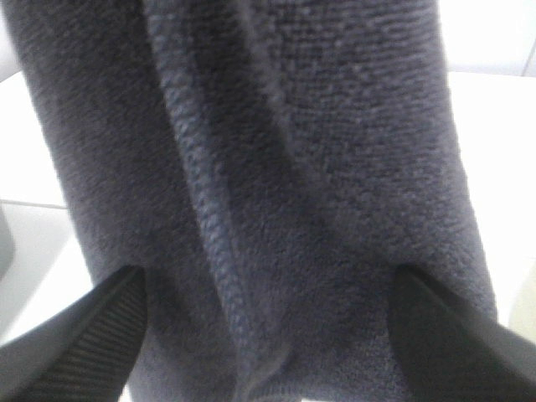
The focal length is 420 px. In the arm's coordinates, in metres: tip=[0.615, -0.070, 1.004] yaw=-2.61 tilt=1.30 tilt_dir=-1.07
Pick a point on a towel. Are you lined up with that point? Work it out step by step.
Towel: pixel (268, 184)
Spot straight below the gripper: (268, 295)
Offset right in the picture ≈ -0.002 m
Offset up in the picture ≈ 0.012 m
Picture right, in the arm's axes = (cos(yaw), sin(yaw)) = (cos(-2.61), sin(-2.61)) = (-0.862, -0.507)
Picture up, in the arm's axes = (-sin(yaw), cos(yaw)) = (0.507, -0.862)
Move = offset right × picture right + offset up × picture up = -0.002 × (-0.862, -0.507) + 0.012 × (0.507, -0.862) = (0.008, -0.009) m
Goal = tip + move = (0.615, -0.070) + (0.008, -0.009) = (0.623, -0.079) m
Distance to move = √(0.008² + (-0.009)²) = 0.012 m
Lined up (within 0.02 m)? 0.012 < 0.02, so yes
